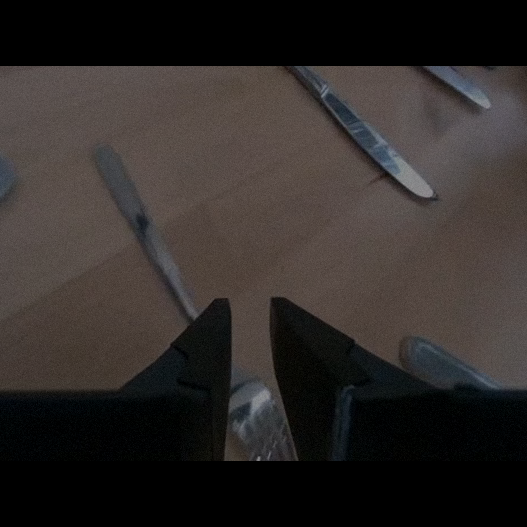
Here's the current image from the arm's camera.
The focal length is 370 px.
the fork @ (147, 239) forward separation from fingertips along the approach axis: 63 mm
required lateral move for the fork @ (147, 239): Left
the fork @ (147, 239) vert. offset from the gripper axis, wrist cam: Up: 4 mm
